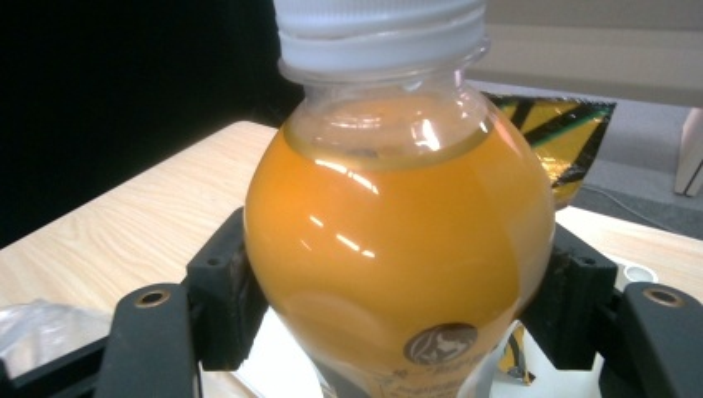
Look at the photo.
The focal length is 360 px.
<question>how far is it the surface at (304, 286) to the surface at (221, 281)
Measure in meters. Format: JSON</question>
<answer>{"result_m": 0.019}</answer>
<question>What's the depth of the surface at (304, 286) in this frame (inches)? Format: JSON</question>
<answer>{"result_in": 2.4}</answer>
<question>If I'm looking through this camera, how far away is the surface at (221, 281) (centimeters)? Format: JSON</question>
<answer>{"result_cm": 6.8}</answer>
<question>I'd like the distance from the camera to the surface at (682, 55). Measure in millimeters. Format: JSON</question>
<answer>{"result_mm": 1112}</answer>
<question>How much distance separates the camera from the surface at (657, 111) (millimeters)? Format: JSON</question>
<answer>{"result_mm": 1808}</answer>
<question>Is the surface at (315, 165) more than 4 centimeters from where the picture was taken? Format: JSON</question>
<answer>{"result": true}</answer>
